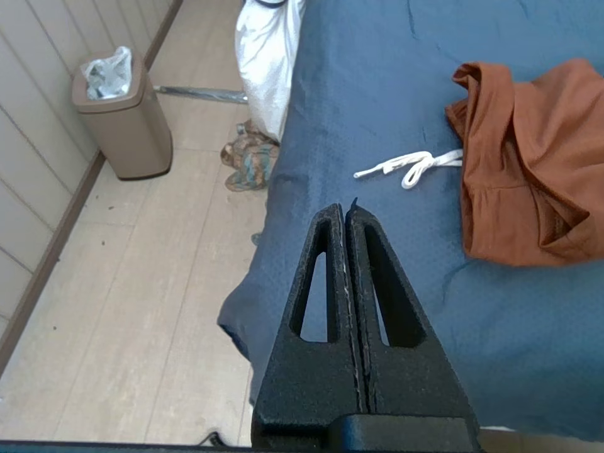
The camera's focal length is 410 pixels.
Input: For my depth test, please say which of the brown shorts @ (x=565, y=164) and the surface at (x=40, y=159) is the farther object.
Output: As for the brown shorts @ (x=565, y=164) and the surface at (x=40, y=159), the farther away is the surface at (x=40, y=159).
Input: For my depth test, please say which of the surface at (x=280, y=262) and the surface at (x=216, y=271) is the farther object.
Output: As for the surface at (x=280, y=262) and the surface at (x=216, y=271), the farther away is the surface at (x=216, y=271).
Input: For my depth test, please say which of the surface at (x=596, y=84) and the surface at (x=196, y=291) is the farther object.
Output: As for the surface at (x=596, y=84) and the surface at (x=196, y=291), the farther away is the surface at (x=196, y=291).
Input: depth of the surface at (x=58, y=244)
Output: The image puts the surface at (x=58, y=244) at a depth of 116.8 cm.
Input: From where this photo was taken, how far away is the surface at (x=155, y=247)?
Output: Looking through the camera, the surface at (x=155, y=247) is about 118.0 cm away.
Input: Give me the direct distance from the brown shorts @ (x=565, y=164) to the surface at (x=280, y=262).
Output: The brown shorts @ (x=565, y=164) and the surface at (x=280, y=262) are 34.6 cm apart.
